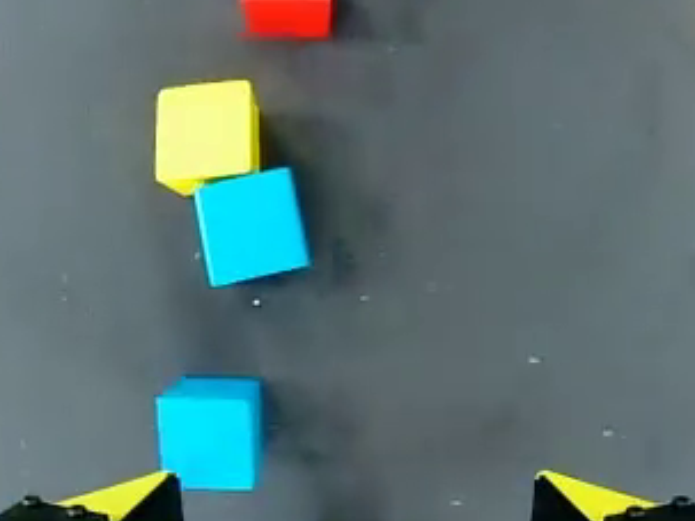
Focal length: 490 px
Kindly provide the distance between the point at (592, 476) and the point at (602, 12). (in cm) Leave out the unit.

21.2

If I'm looking through this camera, how far away is the point at (602, 12)? (in cm) Leave out the unit.

18.4

What's the depth of the point at (620, 95) in this frame? (in cm) Leave out the unit.

18.3

Is the distance from the camera to the point at (450, 494) greater than the distance to the point at (177, 485)? Reply YES or NO.

YES

How far is the point at (177, 485) to the point at (347, 205)? (in cm) Leave out the unit.

10.9

Estimate the camera's range to the point at (347, 205). (in cm) Leave out the unit.

17.3

What distance is the point at (592, 476) from the camera at? (in cm) Leave out the unit.

17.4

Can you tell how far the point at (207, 301) is from the camera? (in cm) Leave out the unit.

16.8

